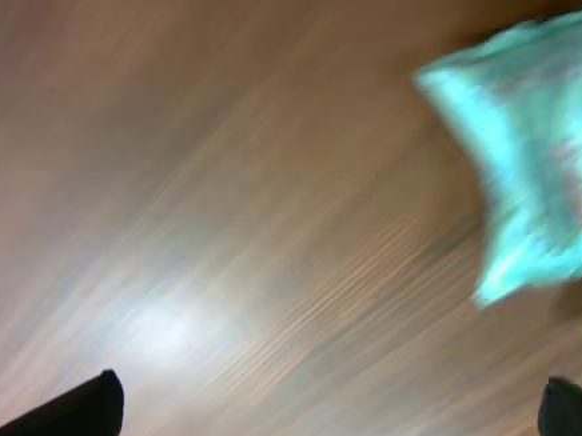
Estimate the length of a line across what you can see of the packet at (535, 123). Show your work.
Physical span ≈ 12.1 cm
Edge pixels: (510, 30), (577, 277)
Span in the image = sqrt((577 - 510)^2 + (277 - 30)^2) = 256 px
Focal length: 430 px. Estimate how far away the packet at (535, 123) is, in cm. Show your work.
Distance = focal length * physical span / span in the image = 430 * 12.1 / 256 = 20.3 cm
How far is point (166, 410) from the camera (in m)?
0.319
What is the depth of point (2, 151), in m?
0.292
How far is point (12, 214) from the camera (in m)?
0.303
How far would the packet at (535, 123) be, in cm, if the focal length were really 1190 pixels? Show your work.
Distance = focal length * physical span / span in the image = 1190 * 12.1 / 256 = 56.2 cm
